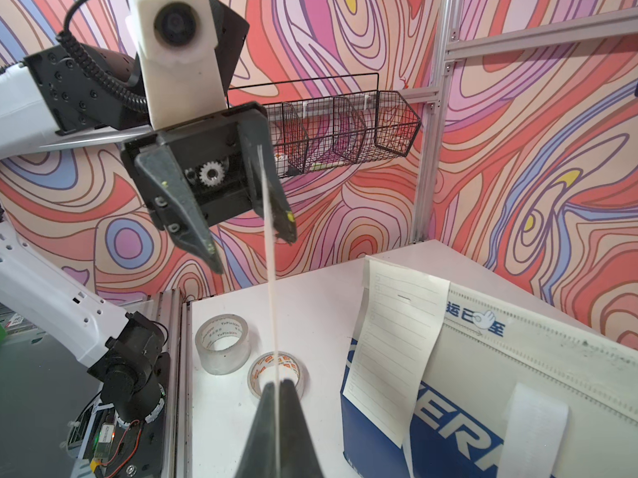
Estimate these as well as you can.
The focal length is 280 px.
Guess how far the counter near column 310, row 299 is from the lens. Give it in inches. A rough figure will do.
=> 26 inches, roughly.
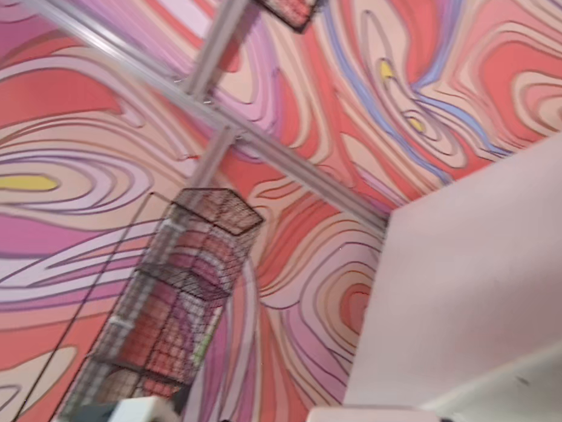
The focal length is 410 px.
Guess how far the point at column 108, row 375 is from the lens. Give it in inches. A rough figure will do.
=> 25 inches, roughly.
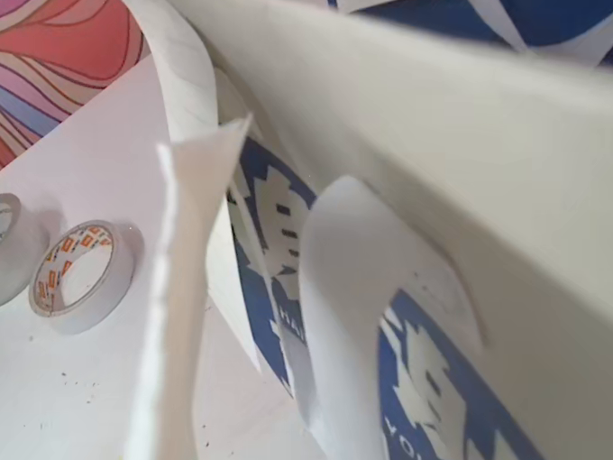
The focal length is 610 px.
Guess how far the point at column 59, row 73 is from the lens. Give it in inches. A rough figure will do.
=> 29 inches, roughly.
